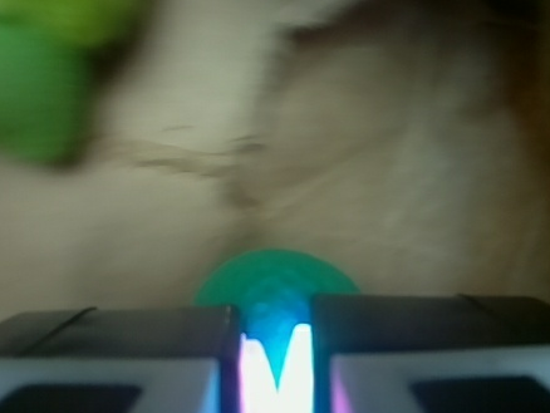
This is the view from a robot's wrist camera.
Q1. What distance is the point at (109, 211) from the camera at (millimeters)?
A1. The point at (109, 211) lies at roughly 105mm from the camera.

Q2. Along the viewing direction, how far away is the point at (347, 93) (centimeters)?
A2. The camera is separated from the point at (347, 93) by 12cm.

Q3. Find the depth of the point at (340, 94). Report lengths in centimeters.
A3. The range from the camera to the point at (340, 94) is 11cm.

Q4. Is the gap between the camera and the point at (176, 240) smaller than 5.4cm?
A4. Nope.

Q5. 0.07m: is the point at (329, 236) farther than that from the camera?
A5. Yep.

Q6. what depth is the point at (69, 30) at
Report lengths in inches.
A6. The camera sees the point at (69, 30) at a depth of 3in.

